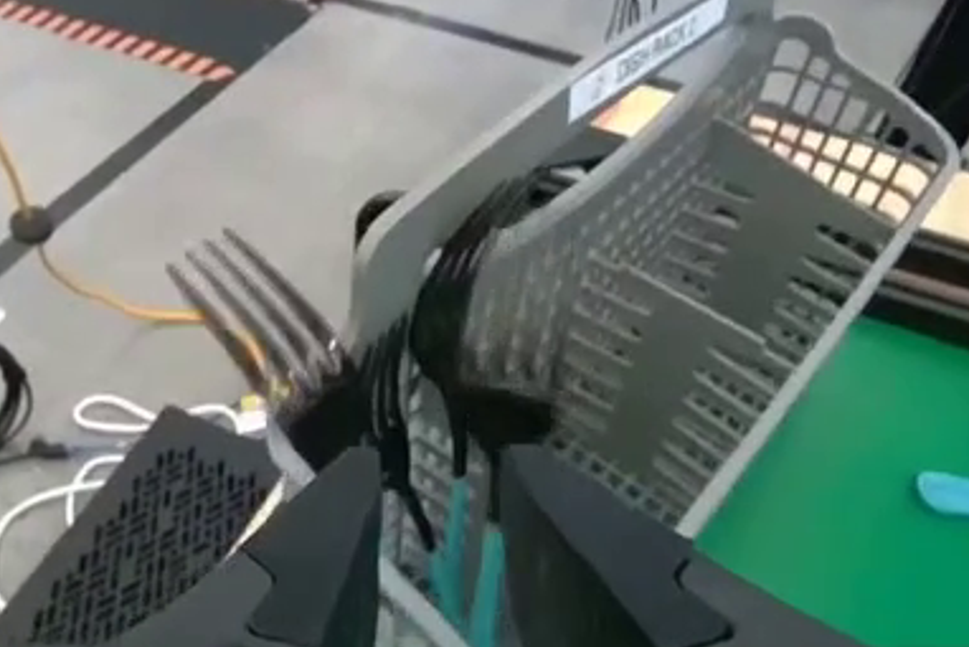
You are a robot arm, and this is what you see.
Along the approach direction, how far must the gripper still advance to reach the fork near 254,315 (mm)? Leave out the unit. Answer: 105
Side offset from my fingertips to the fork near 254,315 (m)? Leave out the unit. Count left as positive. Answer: 0.041
